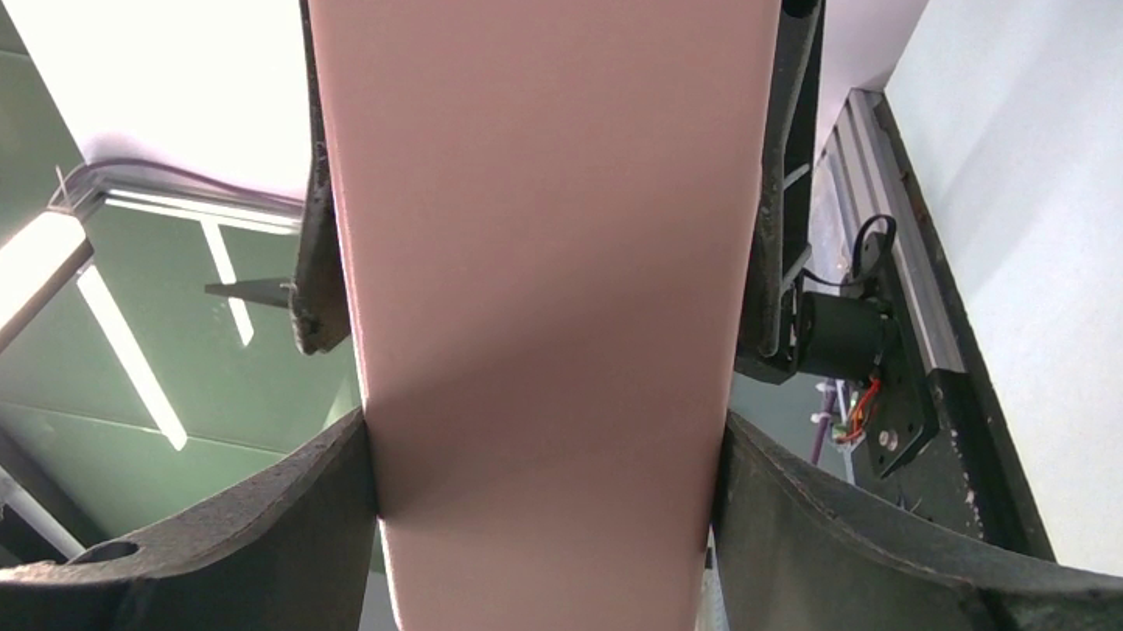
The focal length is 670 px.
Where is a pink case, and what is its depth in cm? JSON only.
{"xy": [545, 95], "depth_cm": 9.8}
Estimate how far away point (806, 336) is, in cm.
48.9
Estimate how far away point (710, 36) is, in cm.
9.2
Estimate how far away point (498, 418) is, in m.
0.12
